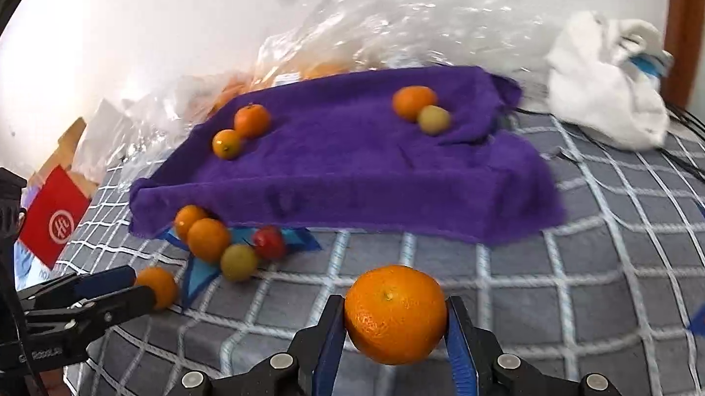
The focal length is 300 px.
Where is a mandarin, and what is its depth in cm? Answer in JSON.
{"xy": [395, 305], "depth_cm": 10.2}
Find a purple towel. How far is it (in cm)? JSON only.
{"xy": [338, 159], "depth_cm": 24.6}
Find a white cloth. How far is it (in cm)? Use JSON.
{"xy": [598, 89], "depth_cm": 19.6}
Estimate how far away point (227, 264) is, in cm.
16.7
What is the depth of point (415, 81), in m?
0.304
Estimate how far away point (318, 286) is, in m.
0.167
